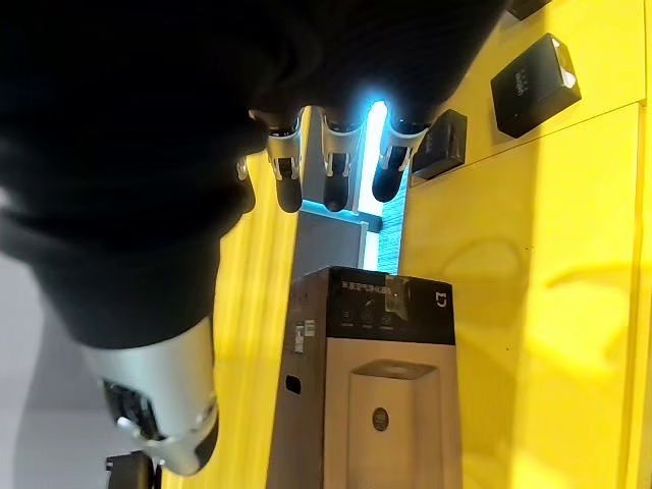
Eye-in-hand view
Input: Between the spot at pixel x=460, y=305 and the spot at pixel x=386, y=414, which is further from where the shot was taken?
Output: the spot at pixel x=460, y=305
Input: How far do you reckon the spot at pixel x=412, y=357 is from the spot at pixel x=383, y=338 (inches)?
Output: roughly 2.5 inches
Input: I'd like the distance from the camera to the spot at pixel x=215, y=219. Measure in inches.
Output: roughly 2.4 inches
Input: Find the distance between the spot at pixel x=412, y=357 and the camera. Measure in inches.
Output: roughly 19.8 inches
